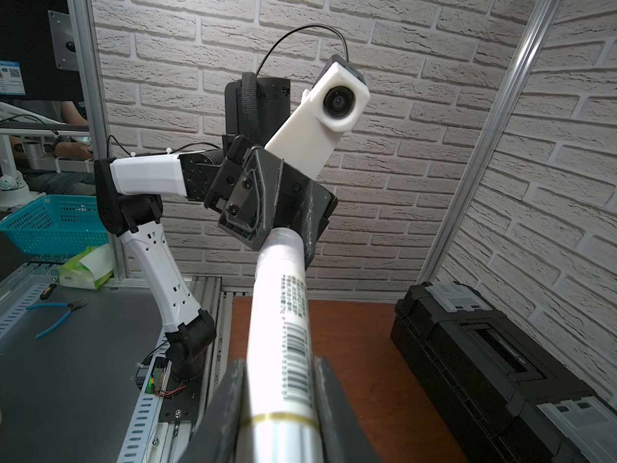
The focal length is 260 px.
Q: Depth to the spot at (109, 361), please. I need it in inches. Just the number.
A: 20.6
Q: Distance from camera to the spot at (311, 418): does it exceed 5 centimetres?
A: Yep
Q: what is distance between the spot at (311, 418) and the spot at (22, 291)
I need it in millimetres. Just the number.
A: 937
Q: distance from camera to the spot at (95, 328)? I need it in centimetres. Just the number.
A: 57.8
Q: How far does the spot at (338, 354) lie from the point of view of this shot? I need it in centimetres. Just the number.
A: 68.1
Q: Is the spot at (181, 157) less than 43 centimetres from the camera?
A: Yep
